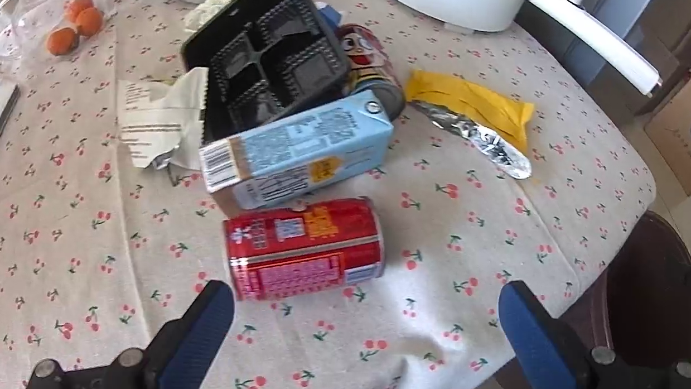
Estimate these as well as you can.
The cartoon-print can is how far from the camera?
Around 23.7 cm
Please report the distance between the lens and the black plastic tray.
Around 22.8 cm
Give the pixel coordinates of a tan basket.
Not in view
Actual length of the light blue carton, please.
Around 11.7 cm
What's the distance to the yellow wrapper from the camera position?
Around 27.9 cm
